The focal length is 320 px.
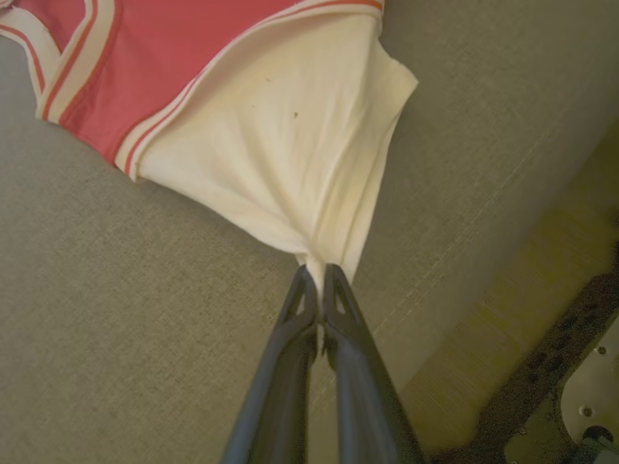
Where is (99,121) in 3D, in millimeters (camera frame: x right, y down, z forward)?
(-116, -61, 173)

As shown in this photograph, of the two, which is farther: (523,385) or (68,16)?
(523,385)

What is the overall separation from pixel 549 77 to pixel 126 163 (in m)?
0.242

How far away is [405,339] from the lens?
0.168m

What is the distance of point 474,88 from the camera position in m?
0.172

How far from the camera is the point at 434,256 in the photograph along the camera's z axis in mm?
169

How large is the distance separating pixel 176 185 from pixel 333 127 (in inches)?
2.99

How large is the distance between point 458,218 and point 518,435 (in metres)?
0.408

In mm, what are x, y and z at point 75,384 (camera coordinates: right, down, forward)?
(-120, 78, 162)

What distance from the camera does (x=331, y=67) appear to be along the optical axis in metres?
0.141

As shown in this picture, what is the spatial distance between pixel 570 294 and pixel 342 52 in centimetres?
59.3

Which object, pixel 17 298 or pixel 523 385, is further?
pixel 523 385

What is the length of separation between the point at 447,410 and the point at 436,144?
51.8cm

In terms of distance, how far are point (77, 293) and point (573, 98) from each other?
0.303 m

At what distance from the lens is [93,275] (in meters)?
0.169

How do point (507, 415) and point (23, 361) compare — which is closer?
point (23, 361)

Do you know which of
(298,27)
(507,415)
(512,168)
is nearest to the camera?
(298,27)

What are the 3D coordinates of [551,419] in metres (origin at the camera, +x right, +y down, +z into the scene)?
(0.308, 0.240, 0.388)

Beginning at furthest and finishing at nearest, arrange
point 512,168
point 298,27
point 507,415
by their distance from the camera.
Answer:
point 507,415, point 512,168, point 298,27

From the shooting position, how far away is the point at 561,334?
47.7 cm

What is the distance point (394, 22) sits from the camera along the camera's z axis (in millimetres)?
177

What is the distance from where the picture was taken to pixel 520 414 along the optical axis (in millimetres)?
429

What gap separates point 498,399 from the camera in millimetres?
500
